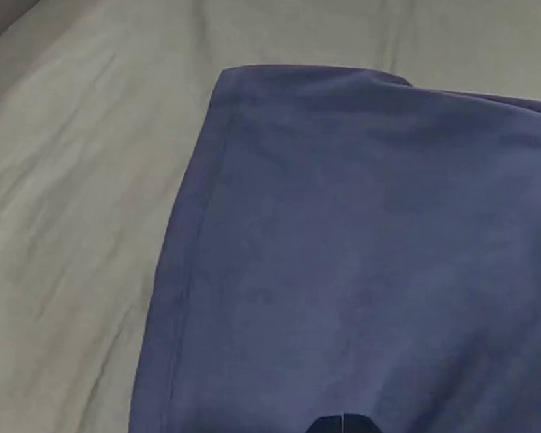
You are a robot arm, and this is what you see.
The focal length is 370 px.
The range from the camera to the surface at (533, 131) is 20.2 cm.
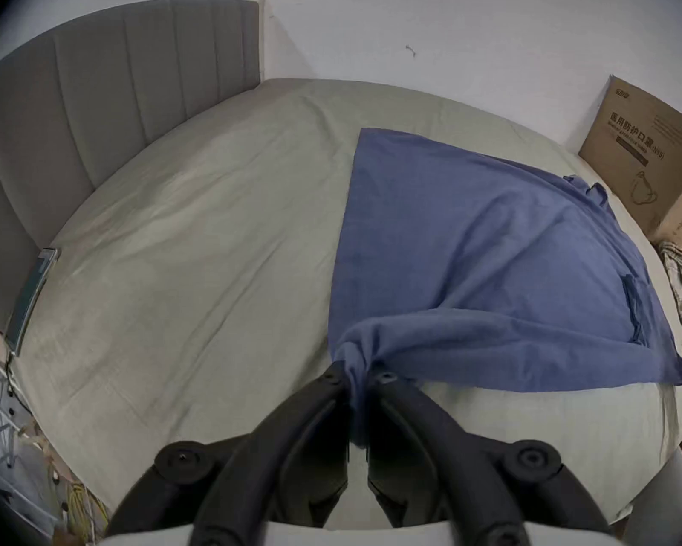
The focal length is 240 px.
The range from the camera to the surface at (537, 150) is 49.5 cm.
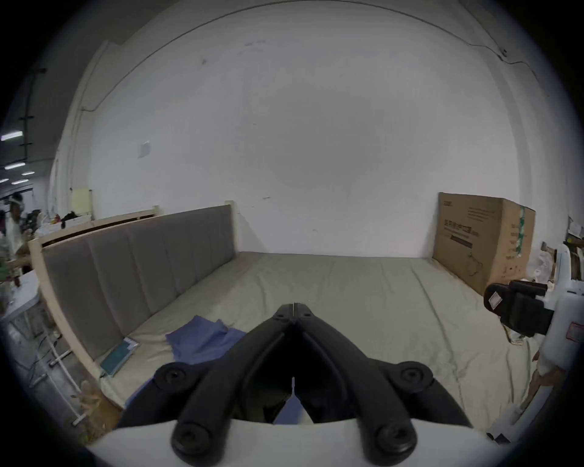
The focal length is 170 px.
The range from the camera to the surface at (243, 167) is 112.0 cm.
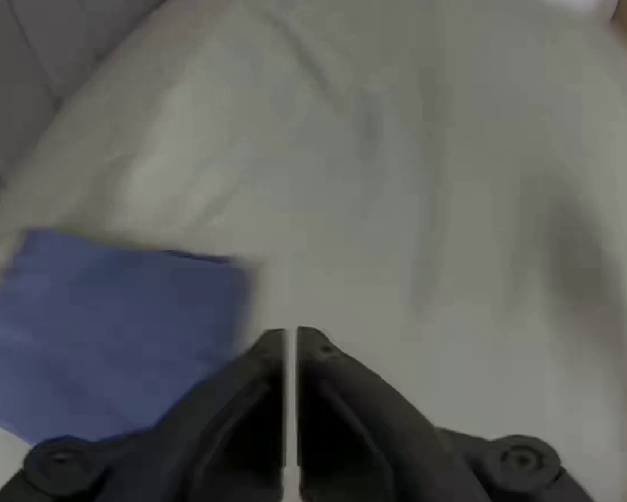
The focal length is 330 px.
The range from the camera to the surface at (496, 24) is 50.3 cm.
